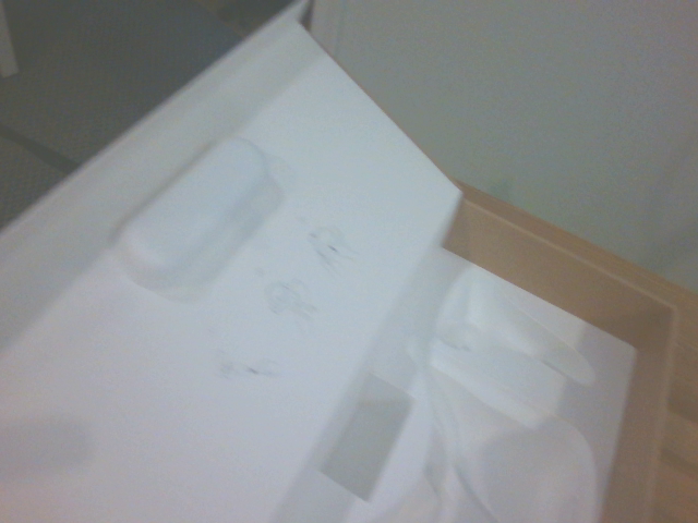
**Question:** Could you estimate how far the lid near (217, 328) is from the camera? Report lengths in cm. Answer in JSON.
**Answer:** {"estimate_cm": 38.5}

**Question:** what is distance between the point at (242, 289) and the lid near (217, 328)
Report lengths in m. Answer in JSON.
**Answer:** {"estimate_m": 0.029}

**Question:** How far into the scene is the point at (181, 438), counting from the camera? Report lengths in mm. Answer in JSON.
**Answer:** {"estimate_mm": 357}

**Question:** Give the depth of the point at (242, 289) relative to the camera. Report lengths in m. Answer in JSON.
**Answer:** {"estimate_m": 0.399}

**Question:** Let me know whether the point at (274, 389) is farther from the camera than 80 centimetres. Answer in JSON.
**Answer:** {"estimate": false}

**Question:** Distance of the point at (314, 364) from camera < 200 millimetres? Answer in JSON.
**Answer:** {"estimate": false}

